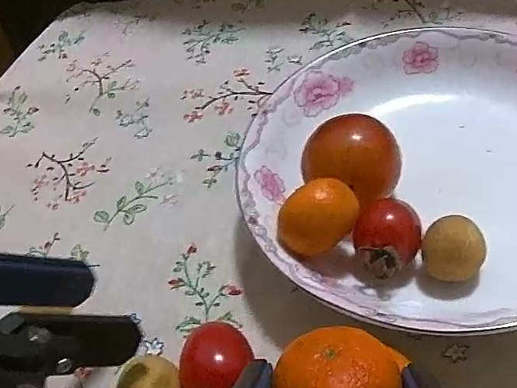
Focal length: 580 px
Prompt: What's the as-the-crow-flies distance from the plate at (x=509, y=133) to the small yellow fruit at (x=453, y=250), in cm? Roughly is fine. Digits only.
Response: 9

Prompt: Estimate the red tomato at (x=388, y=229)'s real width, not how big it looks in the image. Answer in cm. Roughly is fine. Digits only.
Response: 3

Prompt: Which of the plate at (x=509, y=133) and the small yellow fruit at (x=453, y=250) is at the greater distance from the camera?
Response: plate

